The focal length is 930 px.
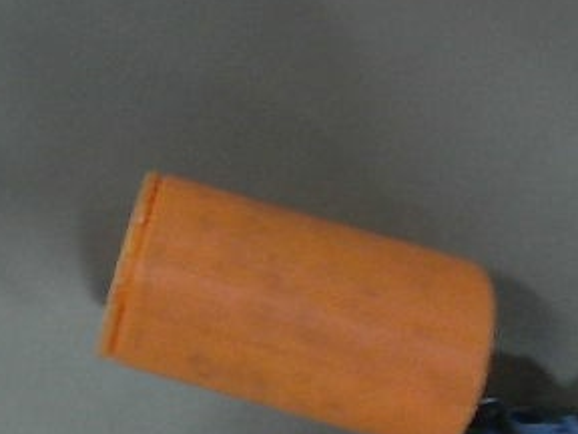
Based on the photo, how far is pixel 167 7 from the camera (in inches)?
8.92

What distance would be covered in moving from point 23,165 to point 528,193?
12.8 centimetres

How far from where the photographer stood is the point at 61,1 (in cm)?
22.4

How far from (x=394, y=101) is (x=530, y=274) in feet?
0.186

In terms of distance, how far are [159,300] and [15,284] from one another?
0.060 meters

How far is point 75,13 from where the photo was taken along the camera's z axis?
22.5 centimetres

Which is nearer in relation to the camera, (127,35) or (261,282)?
(261,282)

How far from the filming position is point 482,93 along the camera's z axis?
237mm

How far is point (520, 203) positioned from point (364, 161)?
41 mm

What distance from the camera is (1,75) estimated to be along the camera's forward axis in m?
0.226

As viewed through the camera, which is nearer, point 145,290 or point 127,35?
point 145,290

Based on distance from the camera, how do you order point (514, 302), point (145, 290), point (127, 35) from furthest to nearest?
point (514, 302) > point (127, 35) > point (145, 290)

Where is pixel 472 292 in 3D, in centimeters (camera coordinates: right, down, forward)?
(3.9, 1.6, 20.9)

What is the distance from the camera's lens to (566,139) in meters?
0.241

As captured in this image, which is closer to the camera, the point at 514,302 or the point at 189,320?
the point at 189,320

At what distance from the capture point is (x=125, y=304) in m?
0.195

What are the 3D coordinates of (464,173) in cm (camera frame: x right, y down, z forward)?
(4.3, -1.1, 24.0)

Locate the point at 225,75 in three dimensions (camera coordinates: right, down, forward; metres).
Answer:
(-0.016, -0.035, 0.231)

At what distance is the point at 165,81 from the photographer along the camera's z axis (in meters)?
0.230

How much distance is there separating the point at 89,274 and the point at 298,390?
67 mm

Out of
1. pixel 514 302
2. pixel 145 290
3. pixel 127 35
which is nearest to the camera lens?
pixel 145 290

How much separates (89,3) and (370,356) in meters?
0.108

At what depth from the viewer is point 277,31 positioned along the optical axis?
23.0cm
